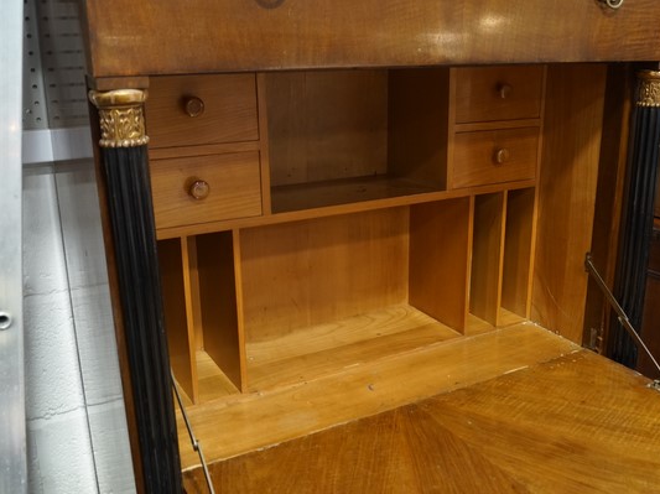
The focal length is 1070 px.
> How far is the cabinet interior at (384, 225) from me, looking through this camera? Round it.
Its depth is about 208 cm.
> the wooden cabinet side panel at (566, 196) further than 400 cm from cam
No
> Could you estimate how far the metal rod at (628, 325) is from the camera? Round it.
Approximately 184 cm.
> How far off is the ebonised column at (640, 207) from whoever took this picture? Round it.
Roughly 180 cm.
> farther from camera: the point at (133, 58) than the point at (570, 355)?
No
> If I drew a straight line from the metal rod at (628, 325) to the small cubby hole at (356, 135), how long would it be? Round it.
It's about 61 cm.
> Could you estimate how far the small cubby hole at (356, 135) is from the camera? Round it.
Around 200 cm.
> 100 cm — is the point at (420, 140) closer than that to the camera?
No
